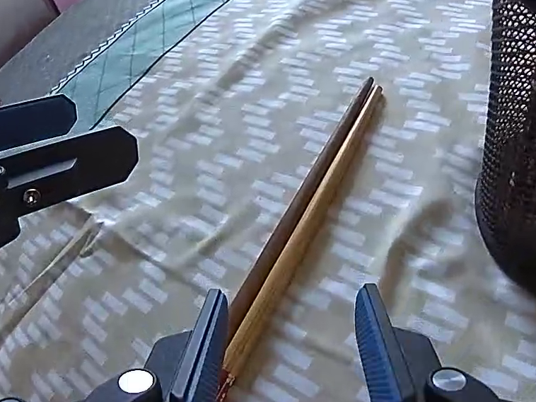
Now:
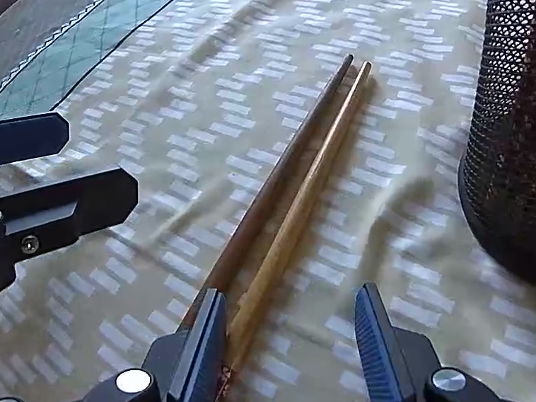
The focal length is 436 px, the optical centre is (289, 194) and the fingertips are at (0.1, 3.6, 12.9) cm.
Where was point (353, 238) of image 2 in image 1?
[372, 258]
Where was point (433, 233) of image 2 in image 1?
[449, 253]
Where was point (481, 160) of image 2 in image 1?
[494, 181]
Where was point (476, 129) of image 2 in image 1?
[490, 150]
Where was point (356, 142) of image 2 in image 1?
[375, 164]
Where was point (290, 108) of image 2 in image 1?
[313, 132]
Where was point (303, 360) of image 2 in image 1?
[323, 376]
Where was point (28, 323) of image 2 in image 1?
[64, 340]
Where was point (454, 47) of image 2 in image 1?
[471, 65]
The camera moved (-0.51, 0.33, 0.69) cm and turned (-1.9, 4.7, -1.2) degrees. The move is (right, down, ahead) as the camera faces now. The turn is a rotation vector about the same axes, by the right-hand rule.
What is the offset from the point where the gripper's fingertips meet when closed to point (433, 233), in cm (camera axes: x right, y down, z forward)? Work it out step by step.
In image 1: (449, 253)
Lens distortion: too large to triangulate
Depth by eye ≈ 14.0 cm
Right of the camera ≈ 4.8 cm
Down from the camera ≈ 1.3 cm
From the fingertips = (right, down, depth) - fingertips = (4.8, 1.3, 14.0) - (0.1, 3.6, 12.9) = (4.7, -2.3, 1.1) cm
Would closing now pinch that exact spot? no
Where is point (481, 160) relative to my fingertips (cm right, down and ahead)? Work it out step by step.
In image 1: (494, 181)
Lens distortion: noticeable, but triangulation still works here
Corrected for the turn = (494, 181) rotated by (1.9, -4.7, 1.2) degrees = (452, 171)
Shift in x = 452 - 481 = -29 px
Pixels from centre = 452 - 289 = 163 px
Depth = (focal length × move right - pixels from centre × move ahead) / shift = (436 × (-0.51) - 163 × 0.69) / (-29) = (-222.36 - 112.47) / (-29) = -334.83 / (-29) = 11.5 cm
Right of the camera ≈ 5.5 cm
Down from the camera ≈ -1.0 cm
From the fingertips = (right, down, depth) - fingertips = (5.5, -1.0, 11.5) - (0.1, 3.6, 12.9) = (5.4, -4.6, -1.4) cm
Would closing now pinch that exact spot? no
